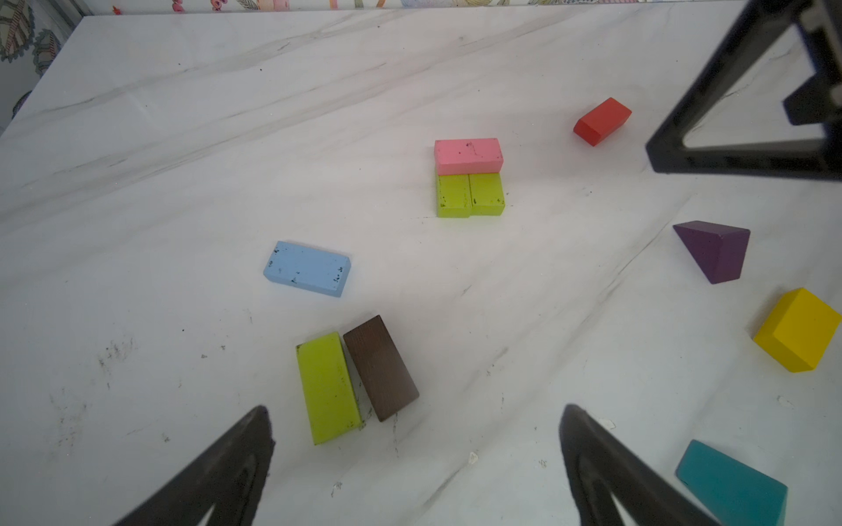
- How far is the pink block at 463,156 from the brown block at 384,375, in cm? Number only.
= 18.6
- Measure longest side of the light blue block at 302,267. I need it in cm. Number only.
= 6.4
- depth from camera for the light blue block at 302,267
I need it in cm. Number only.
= 23.2
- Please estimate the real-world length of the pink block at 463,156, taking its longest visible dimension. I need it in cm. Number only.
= 6.2
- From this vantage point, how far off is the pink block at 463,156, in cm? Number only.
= 26.9
